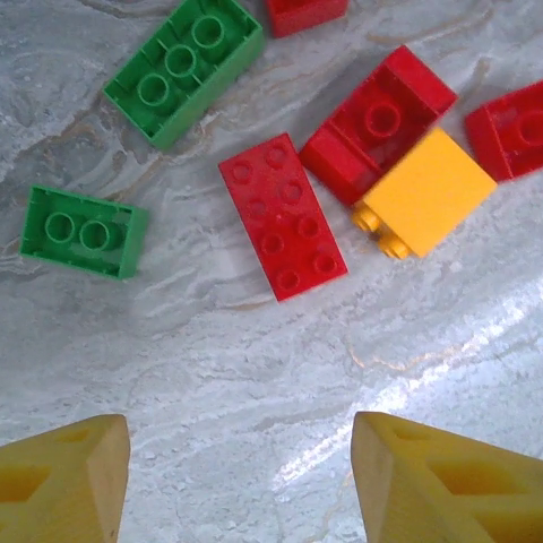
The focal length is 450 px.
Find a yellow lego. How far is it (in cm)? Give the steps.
Location: (427, 192)
Edge pixels: (378, 243), (468, 155)
Size in pixels = √((468 − 378)² + (243 − 155)²) = 126 px
Physical size ≈ 4.6 cm
Depth = focal length × physical size ÷ size in pixels = 450 × 4.6 ÷ 126 = 16.4 cm
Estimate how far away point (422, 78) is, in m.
0.17
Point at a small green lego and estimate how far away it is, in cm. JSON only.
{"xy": [85, 232], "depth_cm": 19.0}
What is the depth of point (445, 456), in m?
0.07
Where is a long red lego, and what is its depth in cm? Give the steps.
Location: (282, 214)
Edge pixels: (252, 148), (314, 286)
Size in pixels = √((314 − 252)² + (286 − 148)²) = 151 px
Physical size ≈ 6.2 cm
Depth = focal length × physical size ÷ size in pixels = 450 × 6.2 ÷ 151 = 18.5 cm
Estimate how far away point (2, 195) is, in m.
0.21
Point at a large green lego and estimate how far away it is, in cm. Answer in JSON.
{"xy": [187, 65], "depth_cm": 18.7}
